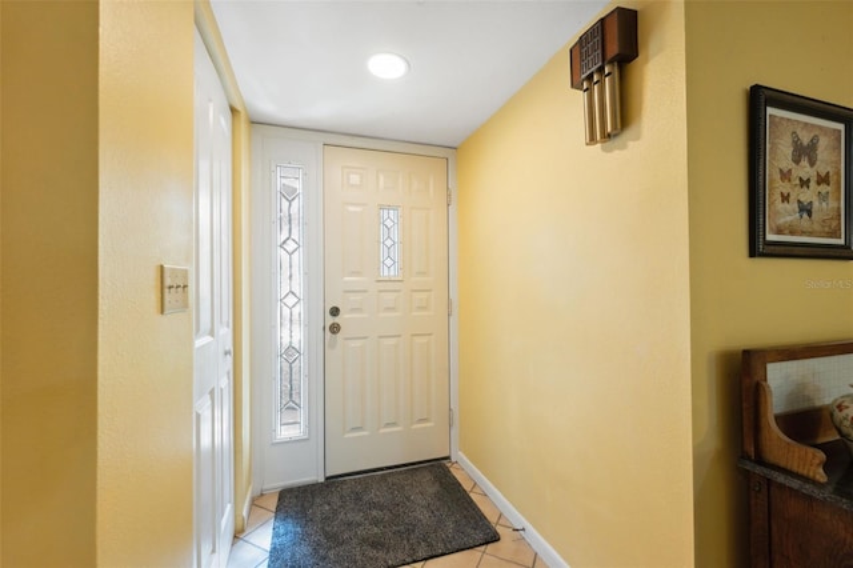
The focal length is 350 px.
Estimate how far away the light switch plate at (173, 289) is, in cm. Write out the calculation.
Edge pixels: (174, 265), (174, 313)
Actual size ≈ 12.1 cm
Size in pixels = 313 - 265 = 48 px
Distance from the camera = focal length * actual size / size in pixels = 350 * 12.1 / 48 = 88.2 cm
